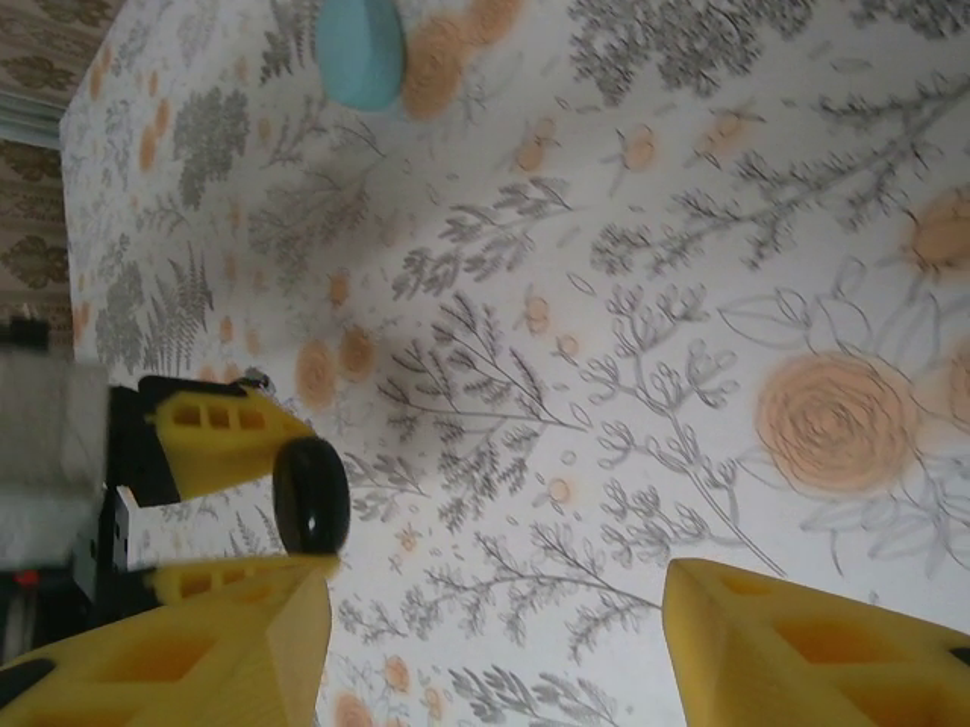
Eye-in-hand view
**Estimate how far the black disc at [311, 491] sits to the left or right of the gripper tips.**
The left-right offset of the black disc at [311, 491] with respect to the end effector is 2.6 in left.

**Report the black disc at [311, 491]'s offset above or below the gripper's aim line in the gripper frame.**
In gripper coordinates, the vertical correction needed to align with the black disc at [311, 491] is 2.5 in down.

